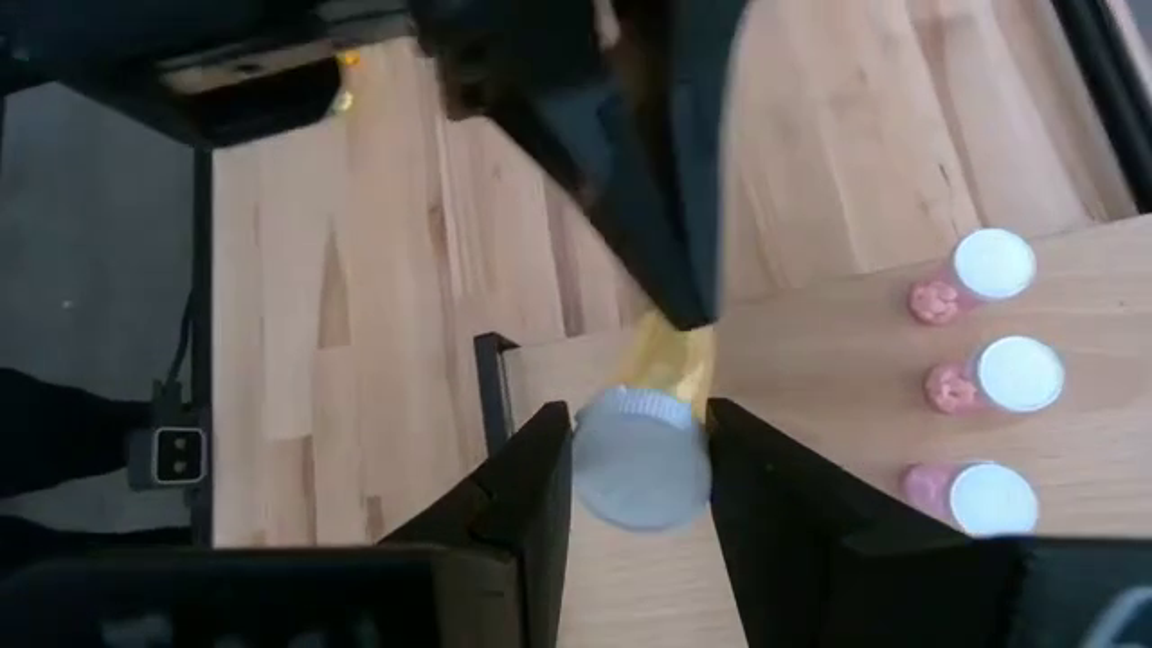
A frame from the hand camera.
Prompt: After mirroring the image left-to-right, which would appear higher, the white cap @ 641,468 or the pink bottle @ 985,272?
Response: the pink bottle

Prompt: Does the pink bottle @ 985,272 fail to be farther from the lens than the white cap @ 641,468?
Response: no

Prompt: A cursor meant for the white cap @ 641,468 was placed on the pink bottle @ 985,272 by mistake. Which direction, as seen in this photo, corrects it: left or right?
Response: left

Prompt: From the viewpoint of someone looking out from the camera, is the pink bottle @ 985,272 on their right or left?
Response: right

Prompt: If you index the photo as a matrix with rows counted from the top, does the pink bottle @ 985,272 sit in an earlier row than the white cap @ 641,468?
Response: yes

